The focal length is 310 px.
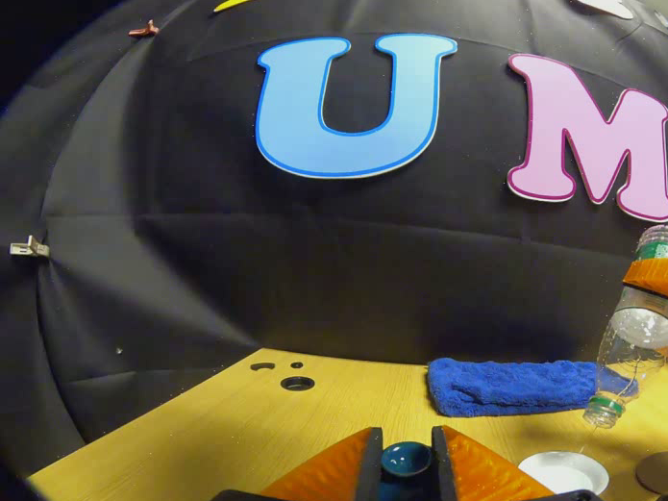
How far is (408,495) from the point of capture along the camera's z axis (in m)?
0.08

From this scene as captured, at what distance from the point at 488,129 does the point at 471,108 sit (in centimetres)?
4.6

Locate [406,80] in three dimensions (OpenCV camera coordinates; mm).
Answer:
(90, -299, 389)

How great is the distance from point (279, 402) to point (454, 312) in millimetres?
315

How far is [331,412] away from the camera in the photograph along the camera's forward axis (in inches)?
13.84

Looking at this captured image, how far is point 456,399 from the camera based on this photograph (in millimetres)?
327

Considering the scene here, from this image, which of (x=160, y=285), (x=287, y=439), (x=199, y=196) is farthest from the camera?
(x=160, y=285)

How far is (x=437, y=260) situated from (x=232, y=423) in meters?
0.39

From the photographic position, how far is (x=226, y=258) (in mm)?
524

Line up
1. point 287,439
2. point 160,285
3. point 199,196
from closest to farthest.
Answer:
point 287,439
point 199,196
point 160,285

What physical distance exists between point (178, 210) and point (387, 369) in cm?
51.1

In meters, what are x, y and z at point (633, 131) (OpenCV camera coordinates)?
(0.477, -0.265, 0.285)

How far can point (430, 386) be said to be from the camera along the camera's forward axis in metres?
0.39

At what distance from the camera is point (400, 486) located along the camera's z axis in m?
0.09

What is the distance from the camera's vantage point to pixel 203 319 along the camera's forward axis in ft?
1.87

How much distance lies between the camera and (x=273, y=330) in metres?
0.57

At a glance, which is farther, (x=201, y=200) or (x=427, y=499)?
(x=201, y=200)

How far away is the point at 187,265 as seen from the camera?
541mm

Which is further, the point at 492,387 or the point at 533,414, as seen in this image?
the point at 492,387

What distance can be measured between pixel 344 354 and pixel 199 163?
48.1 centimetres

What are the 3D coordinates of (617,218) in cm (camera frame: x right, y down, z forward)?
(44.6, -7.9, 33.1)

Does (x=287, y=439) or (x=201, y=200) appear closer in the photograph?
(x=287, y=439)

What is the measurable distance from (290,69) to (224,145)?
17.8 centimetres
